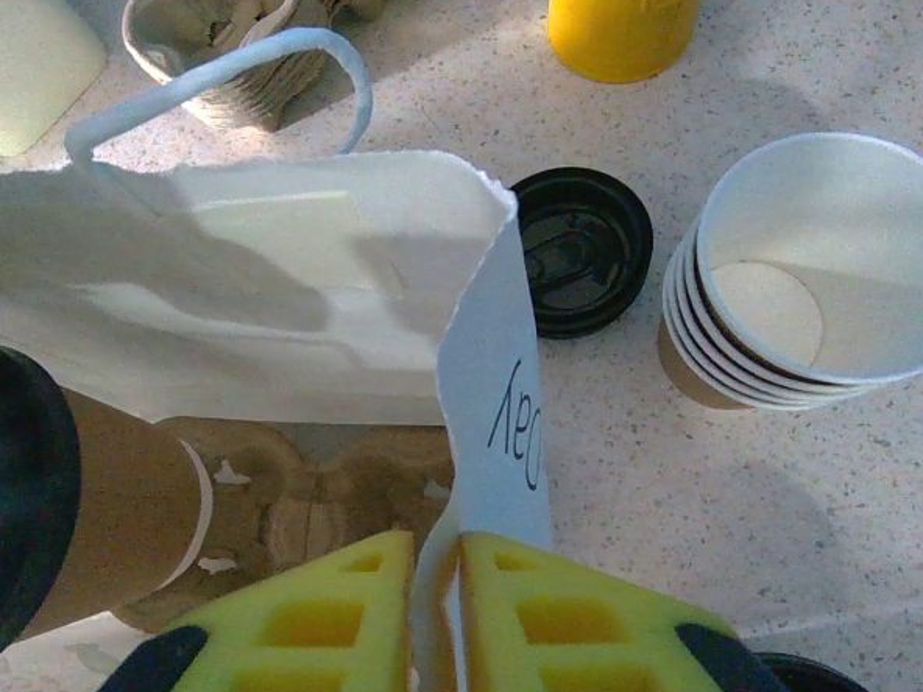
Input: Which of the held cup seen at (114,501) or the loose black lid seen at (580,253) leaves more empty space between itself and the bottom of the image?
Output: The loose black lid
Input: To slide the loose black lid seen at (580,253) toward the held cup seen at (114,501), which way should I push it, right or left, from the camera's view?
Output: Left
Input: To tap the held cup seen at (114,501) on the edge farthest from the gripper, which edge should the gripper aim for, right or left as seen by the camera?
Output: Left
Input: Reading the picture as a north-up map, is the yellow utensil cup seen at (627,8) further south than the held cup seen at (114,501)?
Output: No
